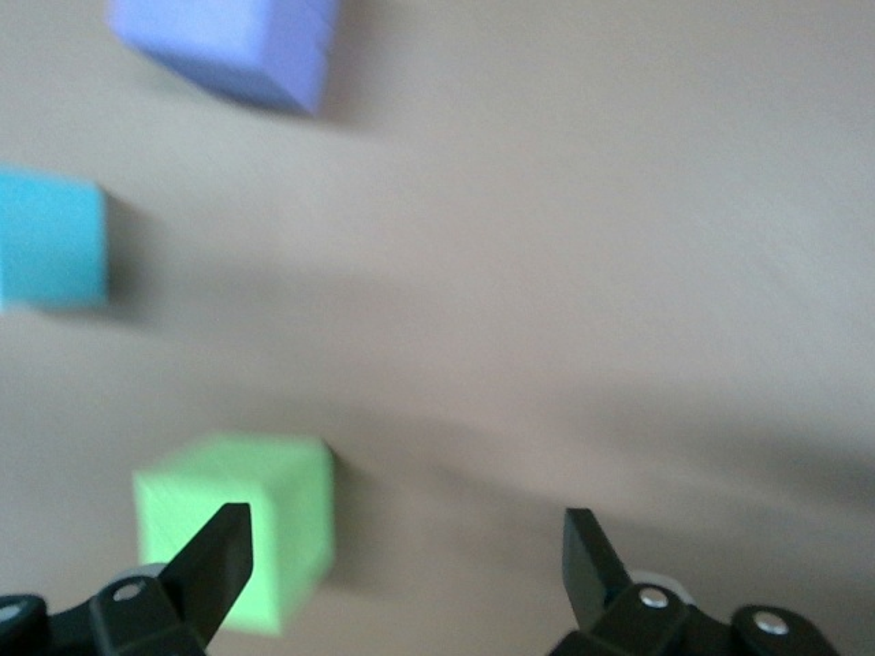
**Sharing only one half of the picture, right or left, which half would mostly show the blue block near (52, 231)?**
left

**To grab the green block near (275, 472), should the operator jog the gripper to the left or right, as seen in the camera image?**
left

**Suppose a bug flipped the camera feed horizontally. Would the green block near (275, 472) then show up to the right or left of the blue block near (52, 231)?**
left

